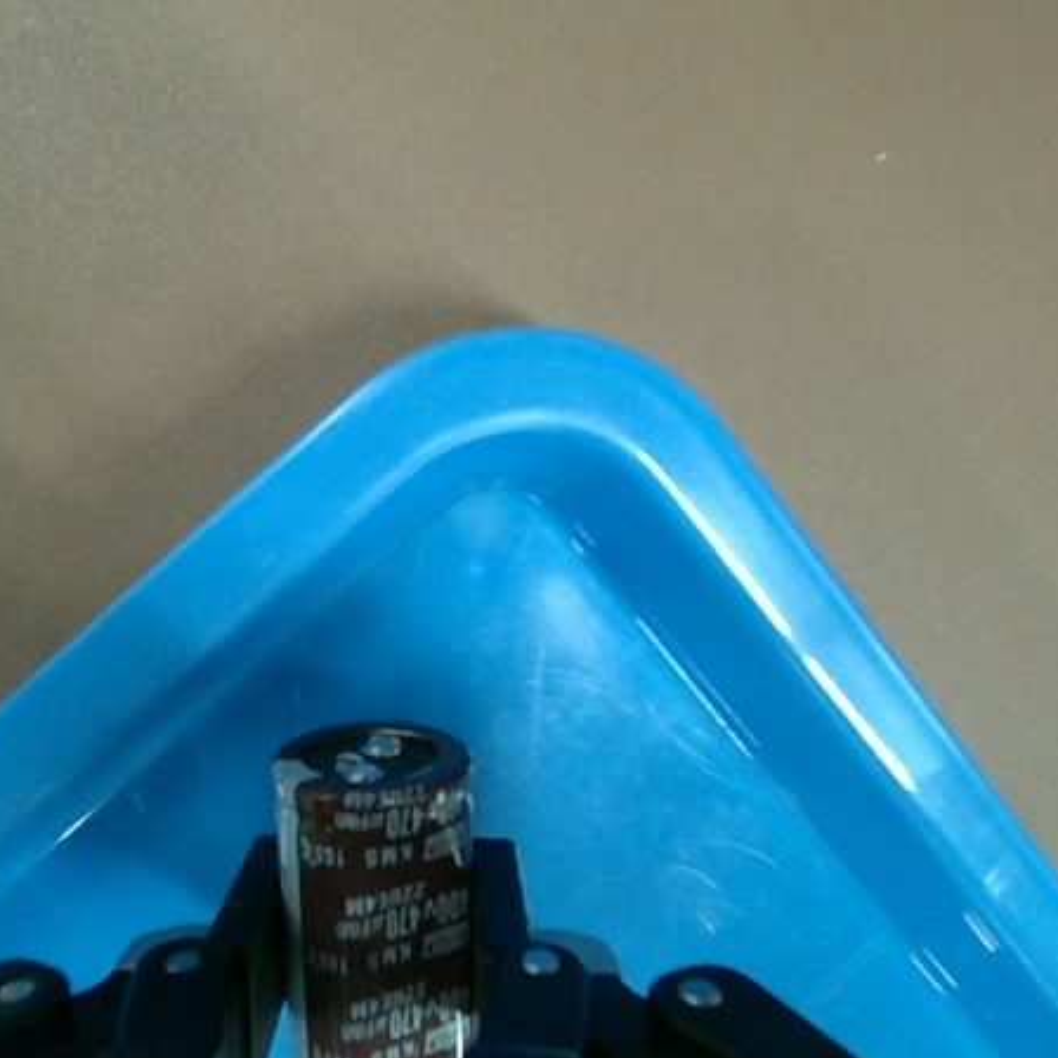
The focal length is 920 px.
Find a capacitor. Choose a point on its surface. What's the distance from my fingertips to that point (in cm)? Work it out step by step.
Where the fingertips would meet: pixel (382, 922), depth ≈ 16.4 cm
Capacitor: pixel (376, 908), depth ≈ 12.5 cm
Forward = object depth − fingertip depth = 12.5 − 16.4 = -3.9 cm
Right of the fingertips ≈ 0.2 cm
Down from the fingertips ≈ -1.7 cm
Distance = √(forward² + right² + down²) = √((-3.9)² + 0.2² + (-1.7)²) = 4.3 cm
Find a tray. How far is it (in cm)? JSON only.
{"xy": [789, 641], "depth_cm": 13.3}
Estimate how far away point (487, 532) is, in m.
0.15
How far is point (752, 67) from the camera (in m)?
0.15
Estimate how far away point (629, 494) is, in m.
0.13
